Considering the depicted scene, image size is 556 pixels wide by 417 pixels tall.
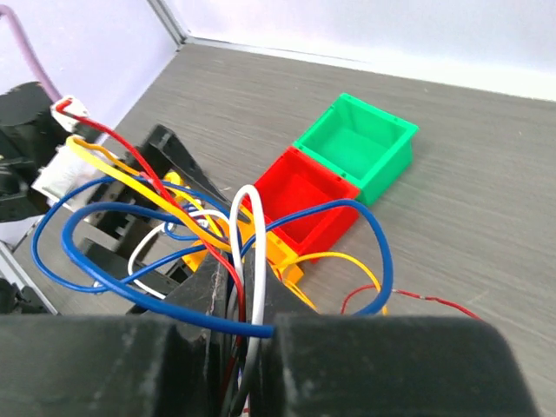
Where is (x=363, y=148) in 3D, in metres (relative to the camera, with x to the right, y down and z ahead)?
(0.141, -0.099, 0.642)

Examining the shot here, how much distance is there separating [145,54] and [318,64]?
1.687 feet

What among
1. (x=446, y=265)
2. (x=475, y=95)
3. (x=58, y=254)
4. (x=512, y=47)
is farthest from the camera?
(x=58, y=254)

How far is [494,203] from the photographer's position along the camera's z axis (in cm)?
53.1

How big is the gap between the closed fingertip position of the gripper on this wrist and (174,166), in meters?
0.214

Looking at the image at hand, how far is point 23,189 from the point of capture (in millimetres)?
344

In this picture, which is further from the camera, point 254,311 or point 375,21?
point 375,21

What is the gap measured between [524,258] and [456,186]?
0.128 meters

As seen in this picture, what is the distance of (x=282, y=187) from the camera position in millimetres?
658

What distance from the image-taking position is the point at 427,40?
2.104 ft

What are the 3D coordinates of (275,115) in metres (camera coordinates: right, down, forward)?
(-0.006, -0.187, 0.758)

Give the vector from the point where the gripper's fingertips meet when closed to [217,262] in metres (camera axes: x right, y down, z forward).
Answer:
(-0.003, 0.000, -0.031)

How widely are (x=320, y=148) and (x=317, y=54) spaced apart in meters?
0.260

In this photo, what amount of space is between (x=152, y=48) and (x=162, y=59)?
0.045 m

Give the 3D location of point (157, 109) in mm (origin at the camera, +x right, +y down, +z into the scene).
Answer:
(-298, -244, 906)

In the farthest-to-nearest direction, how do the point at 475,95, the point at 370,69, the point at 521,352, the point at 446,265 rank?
1. the point at 370,69
2. the point at 475,95
3. the point at 446,265
4. the point at 521,352

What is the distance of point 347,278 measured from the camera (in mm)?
547

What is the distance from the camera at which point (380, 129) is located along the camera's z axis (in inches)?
23.40

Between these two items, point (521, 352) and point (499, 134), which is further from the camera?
point (499, 134)

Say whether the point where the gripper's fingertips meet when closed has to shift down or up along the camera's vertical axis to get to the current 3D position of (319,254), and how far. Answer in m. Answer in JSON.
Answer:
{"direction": "down", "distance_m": 0.051}

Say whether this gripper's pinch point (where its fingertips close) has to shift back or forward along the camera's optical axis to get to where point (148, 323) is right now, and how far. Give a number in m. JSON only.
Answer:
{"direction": "back", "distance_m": 0.115}

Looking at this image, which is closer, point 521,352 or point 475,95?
point 521,352

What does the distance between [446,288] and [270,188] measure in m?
0.303

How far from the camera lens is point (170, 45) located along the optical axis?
105.6cm

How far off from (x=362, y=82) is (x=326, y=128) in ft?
0.446

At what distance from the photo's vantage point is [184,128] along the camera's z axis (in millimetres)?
837

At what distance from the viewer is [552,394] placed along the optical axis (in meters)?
0.415
